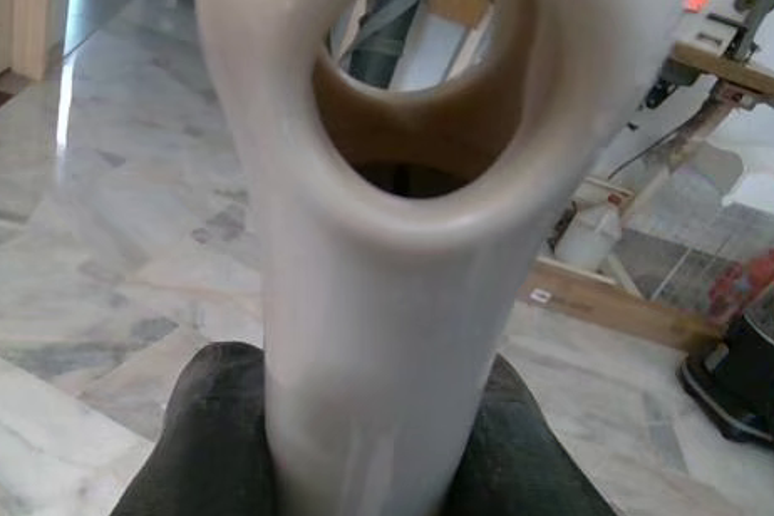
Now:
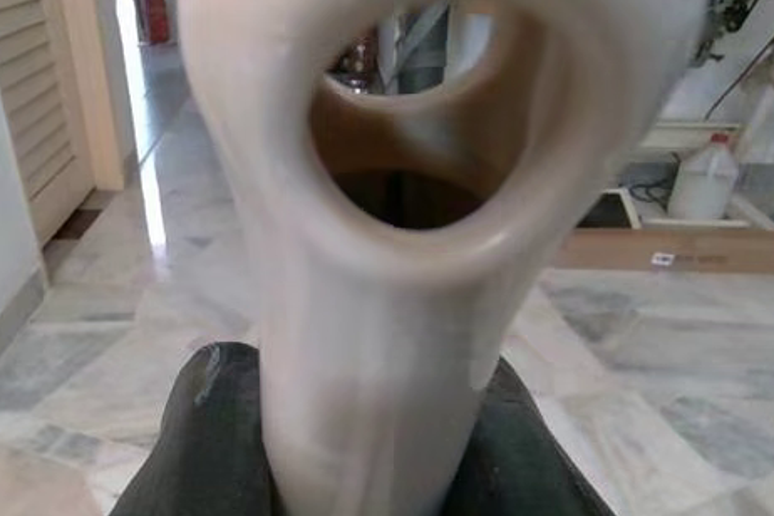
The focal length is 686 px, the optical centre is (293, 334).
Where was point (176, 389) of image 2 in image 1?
on the gripper
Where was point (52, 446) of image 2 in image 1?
out of view
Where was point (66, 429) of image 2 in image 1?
out of view
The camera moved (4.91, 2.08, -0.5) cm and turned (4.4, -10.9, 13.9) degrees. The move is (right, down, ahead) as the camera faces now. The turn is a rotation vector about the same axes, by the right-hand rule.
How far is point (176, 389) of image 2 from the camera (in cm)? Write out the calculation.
Match in image 1: it moves with the camera, so can't triangulate
Estimated depth ≈ 9.8 cm
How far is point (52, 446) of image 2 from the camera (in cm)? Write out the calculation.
Match in image 1: out of view, so can't triangulate
Estimated depth ≈ 121.1 cm
